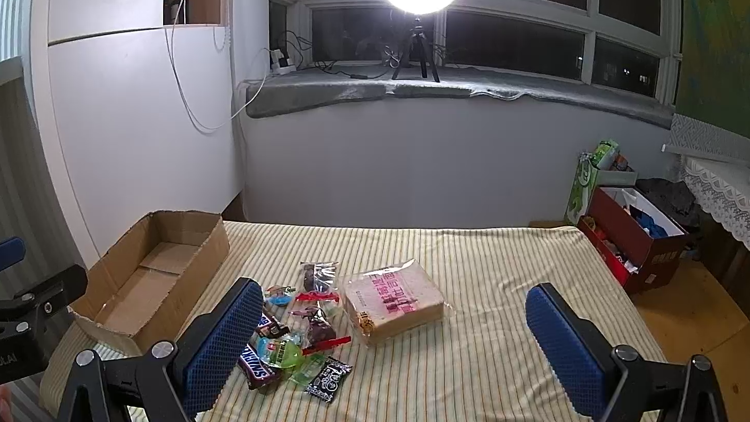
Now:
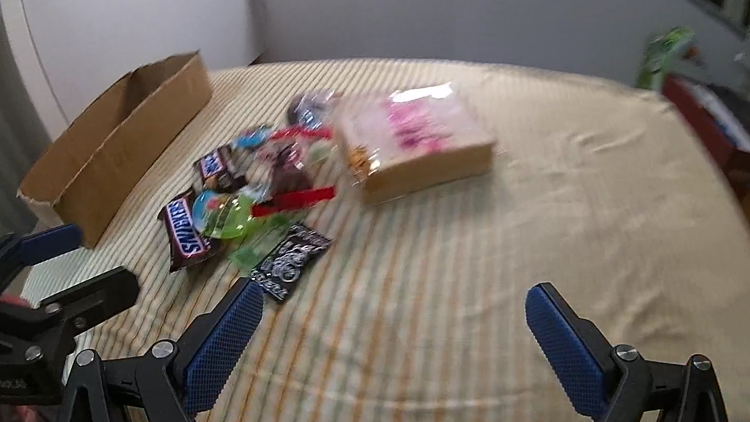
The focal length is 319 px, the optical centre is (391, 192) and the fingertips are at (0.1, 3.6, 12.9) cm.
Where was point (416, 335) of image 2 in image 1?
[408, 412]
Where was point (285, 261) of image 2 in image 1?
[328, 380]
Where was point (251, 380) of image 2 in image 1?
out of view
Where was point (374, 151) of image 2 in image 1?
[372, 315]
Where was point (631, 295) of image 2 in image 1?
[531, 380]
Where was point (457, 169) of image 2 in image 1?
[421, 319]
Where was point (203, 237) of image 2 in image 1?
[267, 367]
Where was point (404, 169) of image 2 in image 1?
[390, 324]
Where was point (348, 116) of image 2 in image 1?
[353, 290]
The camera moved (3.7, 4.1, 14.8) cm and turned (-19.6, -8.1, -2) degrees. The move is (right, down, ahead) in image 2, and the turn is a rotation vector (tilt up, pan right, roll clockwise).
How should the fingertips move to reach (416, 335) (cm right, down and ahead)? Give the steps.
Same point in image 1: (408, 412)
Lens distortion: too large to triangulate
Depth by eye ≈ 14.8 cm
Right of the camera ≈ 1.3 cm
Down from the camera ≈ 7.2 cm
Offset = (right, down, depth) - fingertips = (1.3, 7.2, 14.8) - (0.1, 3.6, 12.9) = (1.2, 3.6, 1.9) cm
Between the fingers? no
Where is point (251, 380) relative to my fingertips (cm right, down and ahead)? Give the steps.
Same point in image 1: out of view, so can't triangulate
Depth by eye ≈ 13.0 cm
Right of the camera ≈ -7.1 cm
Down from the camera ≈ 9.6 cm
Offset = (right, down, depth) - fingertips = (-7.1, 9.6, 13.0) - (0.1, 3.6, 12.9) = (-7.2, 6.0, 0.1) cm
Between the fingers? no
